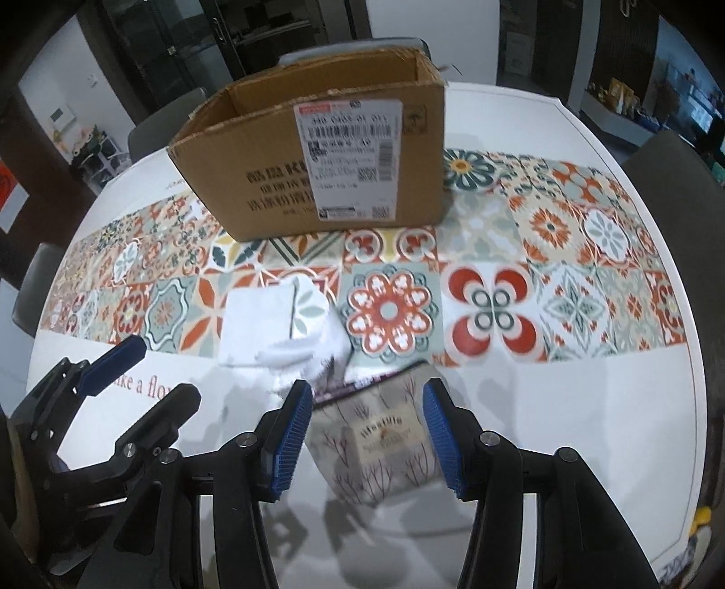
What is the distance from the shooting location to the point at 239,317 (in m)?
0.255

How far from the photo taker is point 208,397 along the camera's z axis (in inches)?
8.96

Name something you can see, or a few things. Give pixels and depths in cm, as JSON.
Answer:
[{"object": "box", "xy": [253, 181], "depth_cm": 21.2}, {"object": "round white table", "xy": [566, 408], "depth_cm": 17.8}, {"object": "white cloth", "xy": [272, 326], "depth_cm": 24.5}]

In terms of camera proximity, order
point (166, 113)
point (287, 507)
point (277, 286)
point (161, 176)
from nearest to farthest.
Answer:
point (287, 507), point (277, 286), point (161, 176), point (166, 113)

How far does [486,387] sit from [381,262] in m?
0.145

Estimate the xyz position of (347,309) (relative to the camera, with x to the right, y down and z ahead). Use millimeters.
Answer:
(-16, -2, 244)

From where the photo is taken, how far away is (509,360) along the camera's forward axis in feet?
0.669

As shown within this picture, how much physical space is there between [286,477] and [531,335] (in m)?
0.216

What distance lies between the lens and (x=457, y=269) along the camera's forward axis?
0.244 m

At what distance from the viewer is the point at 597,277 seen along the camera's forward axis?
0.218 meters

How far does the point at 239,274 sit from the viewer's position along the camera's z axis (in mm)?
281

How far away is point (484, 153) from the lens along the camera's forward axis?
0.312 meters

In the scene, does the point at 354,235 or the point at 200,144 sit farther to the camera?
the point at 354,235

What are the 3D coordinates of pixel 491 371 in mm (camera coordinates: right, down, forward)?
(99, 47, 203)

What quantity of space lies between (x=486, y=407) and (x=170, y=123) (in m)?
0.966

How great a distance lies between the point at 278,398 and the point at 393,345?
10.5 cm

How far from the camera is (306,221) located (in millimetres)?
264

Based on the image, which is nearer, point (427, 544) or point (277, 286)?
point (427, 544)
